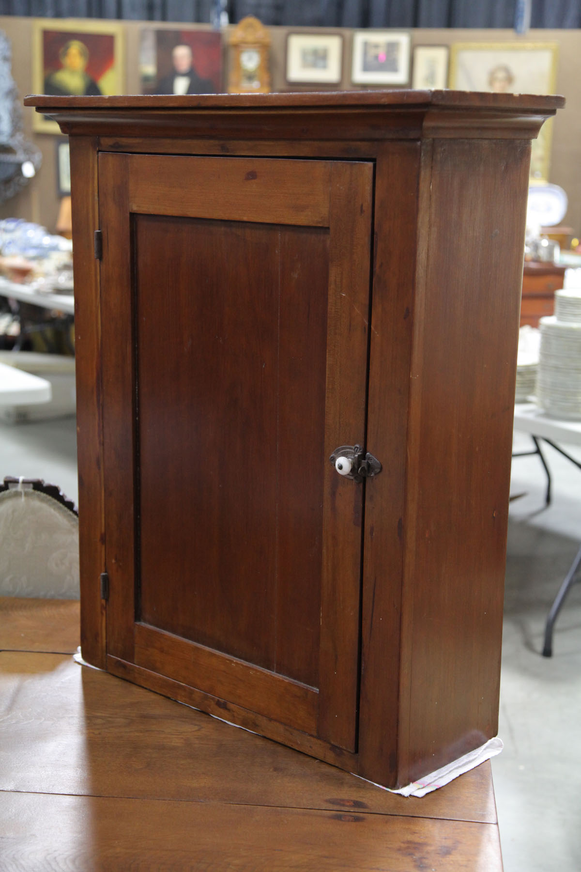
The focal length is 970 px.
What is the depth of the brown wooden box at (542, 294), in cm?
555.9
